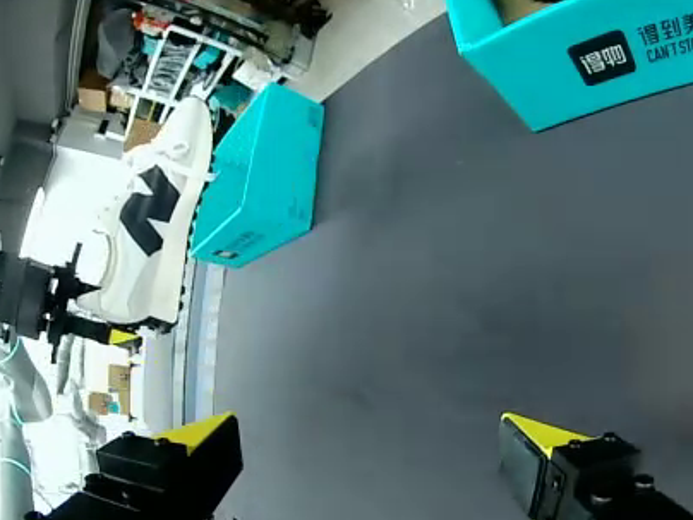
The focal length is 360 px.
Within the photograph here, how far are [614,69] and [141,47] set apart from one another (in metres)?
3.866

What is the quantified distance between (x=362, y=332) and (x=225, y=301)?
601mm

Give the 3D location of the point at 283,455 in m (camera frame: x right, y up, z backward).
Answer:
(-0.119, -0.352, -0.581)

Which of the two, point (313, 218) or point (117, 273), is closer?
point (117, 273)

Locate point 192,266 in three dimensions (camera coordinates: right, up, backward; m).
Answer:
(-0.648, -0.020, -1.428)

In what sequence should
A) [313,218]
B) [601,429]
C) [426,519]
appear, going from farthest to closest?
[313,218] → [426,519] → [601,429]

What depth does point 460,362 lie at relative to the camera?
35.4cm

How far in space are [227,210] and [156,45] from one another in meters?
3.047

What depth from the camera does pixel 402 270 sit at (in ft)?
1.488

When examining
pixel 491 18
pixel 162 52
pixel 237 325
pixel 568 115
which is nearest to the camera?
pixel 568 115

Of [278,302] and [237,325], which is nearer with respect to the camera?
[278,302]

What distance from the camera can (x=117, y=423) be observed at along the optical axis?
344.6 centimetres

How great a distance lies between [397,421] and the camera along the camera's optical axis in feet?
1.312

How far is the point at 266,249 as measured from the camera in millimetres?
767

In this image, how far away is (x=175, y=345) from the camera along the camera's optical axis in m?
1.443

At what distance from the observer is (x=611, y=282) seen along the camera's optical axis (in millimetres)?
247

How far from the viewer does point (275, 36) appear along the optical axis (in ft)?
9.573

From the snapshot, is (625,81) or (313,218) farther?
(313,218)

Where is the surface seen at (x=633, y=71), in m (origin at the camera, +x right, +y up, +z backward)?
(0.250, 0.178, -0.212)

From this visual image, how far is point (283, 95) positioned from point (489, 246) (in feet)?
1.743

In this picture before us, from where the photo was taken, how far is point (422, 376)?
38.9 centimetres

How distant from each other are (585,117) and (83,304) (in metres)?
0.560

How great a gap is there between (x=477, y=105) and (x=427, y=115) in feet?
0.285
